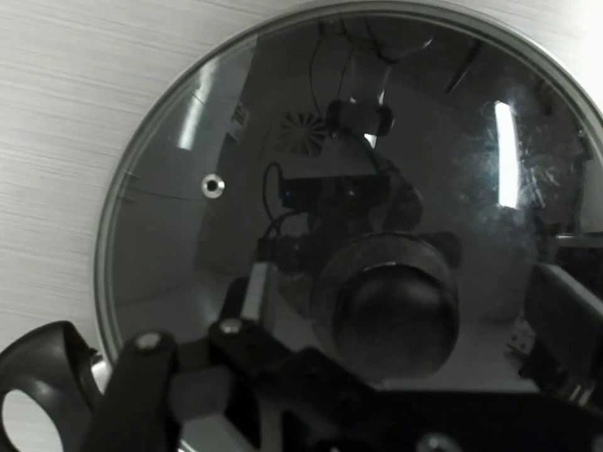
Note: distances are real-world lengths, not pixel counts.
How far off is point <48, 85> from point <38, 182>? 6.5 cm
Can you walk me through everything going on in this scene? A round glass lid with a metal rim and a black knob sits on a pot, seen from above, with a black handle sticking out at the lower left. Dark gripper parts reach in along the bottom and right edges. The shiny glass reflects bright lights and what looks like the robot with its cables, and a pale, brushed-looking surface lies underneath.
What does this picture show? It shows a close view from above of a glass-lidded pot with a robot gripper reaching over it.
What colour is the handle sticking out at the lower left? The handle is black.
Now find how far the knob at pixel <396, 314> is from point <559, 305>. 5.2 cm
